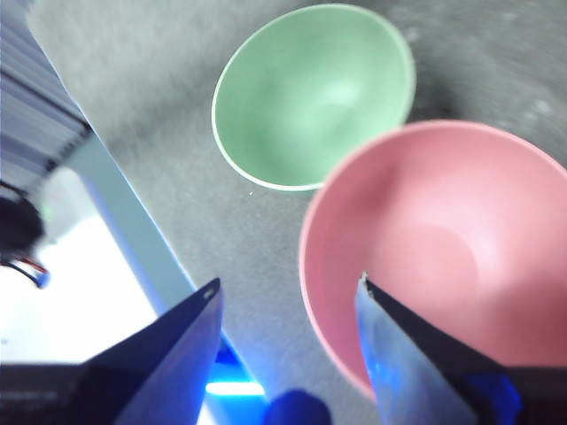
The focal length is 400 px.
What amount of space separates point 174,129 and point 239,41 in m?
0.11

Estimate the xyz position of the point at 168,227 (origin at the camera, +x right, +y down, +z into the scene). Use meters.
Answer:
(-0.114, 0.015, 0.374)

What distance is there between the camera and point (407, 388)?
7.6 cm

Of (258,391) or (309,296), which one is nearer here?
(309,296)

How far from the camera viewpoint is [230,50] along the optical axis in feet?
1.35

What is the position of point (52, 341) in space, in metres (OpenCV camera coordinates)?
(-0.227, 0.125, 0.383)

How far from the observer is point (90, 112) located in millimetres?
453

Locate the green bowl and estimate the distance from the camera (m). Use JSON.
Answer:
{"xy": [314, 93], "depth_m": 0.351}

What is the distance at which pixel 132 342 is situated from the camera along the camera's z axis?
0.07 metres

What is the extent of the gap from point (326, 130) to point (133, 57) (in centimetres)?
26.0

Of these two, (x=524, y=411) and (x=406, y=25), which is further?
(x=406, y=25)

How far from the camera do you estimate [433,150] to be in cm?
24.6

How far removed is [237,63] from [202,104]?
0.10 metres

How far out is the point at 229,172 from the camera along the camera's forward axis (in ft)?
1.21

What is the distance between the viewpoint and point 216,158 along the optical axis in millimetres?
379

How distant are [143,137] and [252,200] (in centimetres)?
15.0

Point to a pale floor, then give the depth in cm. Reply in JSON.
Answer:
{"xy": [98, 293], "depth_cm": 38.2}

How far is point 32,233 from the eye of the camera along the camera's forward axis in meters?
0.42

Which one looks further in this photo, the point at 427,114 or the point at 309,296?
the point at 427,114
